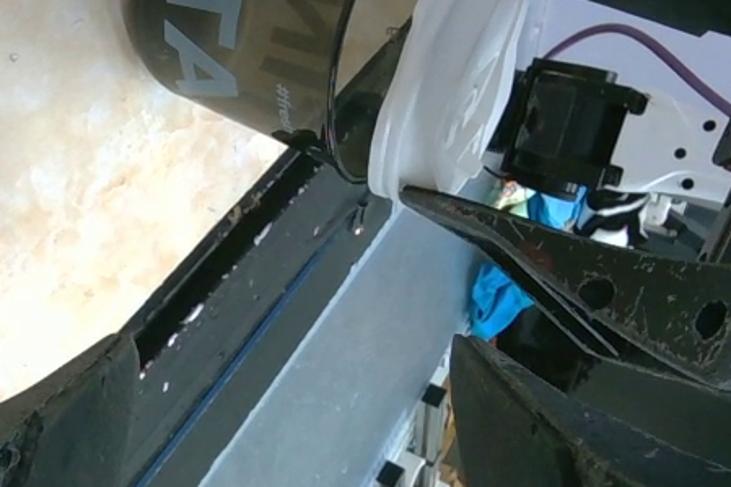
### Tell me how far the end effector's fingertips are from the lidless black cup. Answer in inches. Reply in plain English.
Approximately 4.3 in.

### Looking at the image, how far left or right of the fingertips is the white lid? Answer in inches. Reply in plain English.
Estimate: 1.7 in to the right.

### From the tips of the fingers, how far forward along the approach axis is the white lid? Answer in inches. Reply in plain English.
I'd say 3.2 in.

